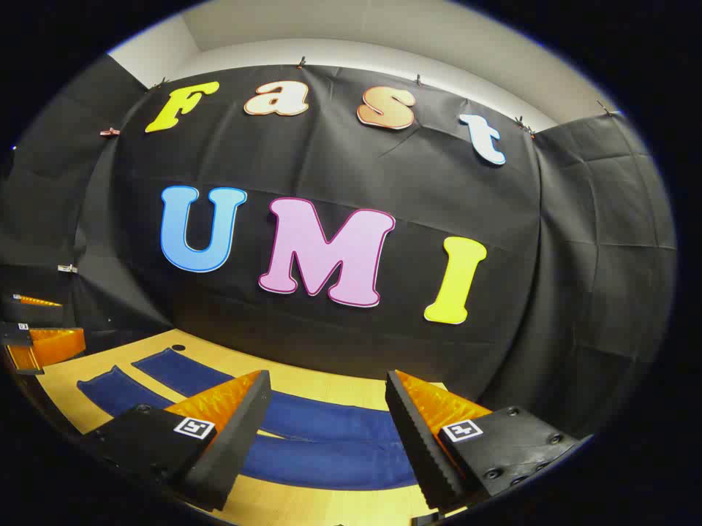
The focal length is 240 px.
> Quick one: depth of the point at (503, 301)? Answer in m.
0.733 m
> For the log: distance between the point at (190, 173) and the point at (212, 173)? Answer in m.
0.090 m
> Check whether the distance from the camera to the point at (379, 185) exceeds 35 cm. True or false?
true
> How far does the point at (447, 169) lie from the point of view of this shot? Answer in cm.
68.9 cm
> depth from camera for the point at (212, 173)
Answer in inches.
24.8 in
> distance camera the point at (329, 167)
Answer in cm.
65.3 cm
